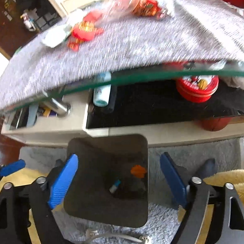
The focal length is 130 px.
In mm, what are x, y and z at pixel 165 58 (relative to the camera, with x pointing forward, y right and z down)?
(111, 44, -64)

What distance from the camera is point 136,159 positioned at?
0.775ft

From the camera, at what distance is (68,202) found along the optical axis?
232 mm

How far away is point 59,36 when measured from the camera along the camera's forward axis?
19.3cm

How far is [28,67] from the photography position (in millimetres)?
231

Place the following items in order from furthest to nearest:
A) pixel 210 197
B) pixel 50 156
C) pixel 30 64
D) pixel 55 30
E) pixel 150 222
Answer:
pixel 50 156 → pixel 150 222 → pixel 30 64 → pixel 55 30 → pixel 210 197

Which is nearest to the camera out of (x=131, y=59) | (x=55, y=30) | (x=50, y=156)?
(x=131, y=59)

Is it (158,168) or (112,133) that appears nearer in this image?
(112,133)

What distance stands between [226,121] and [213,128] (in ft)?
0.161

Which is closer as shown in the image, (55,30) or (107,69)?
(107,69)

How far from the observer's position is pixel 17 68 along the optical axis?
0.281 metres

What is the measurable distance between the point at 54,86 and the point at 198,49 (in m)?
0.182

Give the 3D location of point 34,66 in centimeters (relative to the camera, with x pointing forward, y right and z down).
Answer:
(21.3, -19.2, -12.4)

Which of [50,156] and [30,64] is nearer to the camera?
[30,64]

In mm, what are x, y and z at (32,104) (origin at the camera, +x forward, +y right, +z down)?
(173, -148, -29)

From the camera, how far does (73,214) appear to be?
0.713 feet

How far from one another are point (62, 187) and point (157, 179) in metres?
0.399

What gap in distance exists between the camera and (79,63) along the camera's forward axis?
0.150 meters

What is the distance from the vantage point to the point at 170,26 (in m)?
0.135

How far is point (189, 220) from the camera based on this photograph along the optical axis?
4.1cm

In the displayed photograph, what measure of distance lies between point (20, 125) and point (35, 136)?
0.081 m

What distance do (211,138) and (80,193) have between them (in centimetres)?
42.5

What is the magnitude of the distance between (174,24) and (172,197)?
47.4 cm
